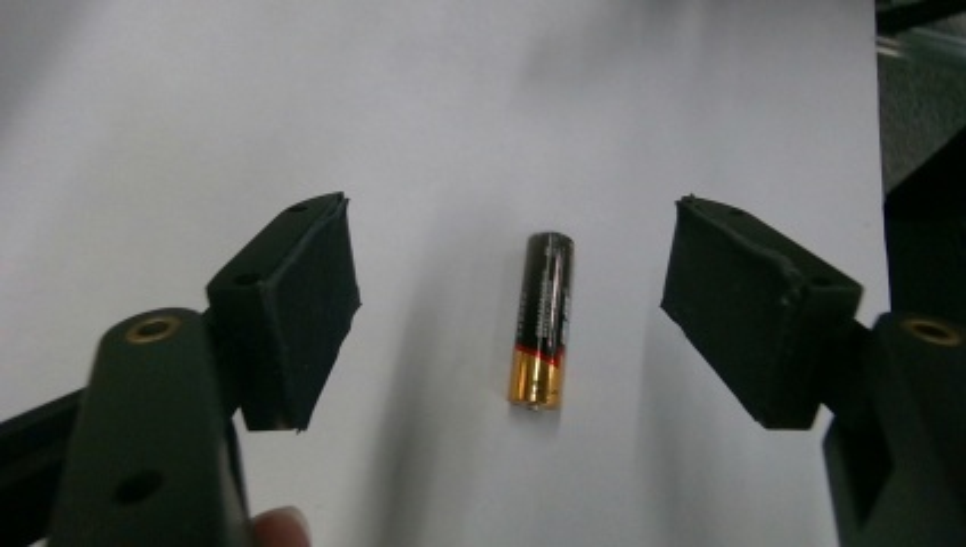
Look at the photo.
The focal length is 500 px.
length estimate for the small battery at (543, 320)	5 centimeters
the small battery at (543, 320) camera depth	13 centimeters
